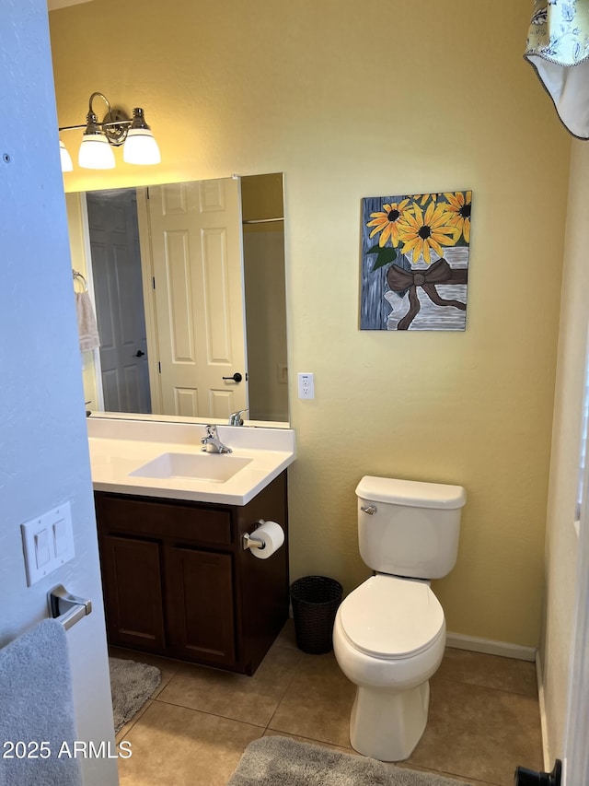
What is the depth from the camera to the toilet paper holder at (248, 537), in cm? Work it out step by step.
Opposite edges: (260, 519), (260, 549)
Actual size parallel to the image plane ≈ 11.4 cm
Size in pixels = 549 - 519 = 30 px
Focal length ≈ 550 px
Depth = focal length · actual size / size in pixels = 550 · 11.4 / 30 = 209.0 cm
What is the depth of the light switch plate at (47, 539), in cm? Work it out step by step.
Opposite edges: (68, 502), (28, 586)
Actual size parallel to the image plane ≈ 16.9 cm
Size in pixels = √((68 - 28)² + (586 - 502)²) = 93 px
Depth = focal length · actual size / size in pixels = 550 · 16.9 / 93 = 99.9 cm
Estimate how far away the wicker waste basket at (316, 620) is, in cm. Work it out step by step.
Opposite edges: (316, 575), (316, 655)
Actual size parallel to the image plane ≈ 35.0 cm
Size in pixels = 655 - 575 = 80 px
Depth = focal length · actual size / size in pixels = 550 · 35.0 / 80 = 240.6 cm
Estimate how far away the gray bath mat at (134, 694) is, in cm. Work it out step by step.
Opposite edges: (116, 658), (116, 733)
Actual size parallel to the image plane ≈ 30.3 cm
Size in pixels = 733 - 658 = 75 px
Depth = focal length · actual size / size in pixels = 550 · 30.3 / 75 = 222.2 cm
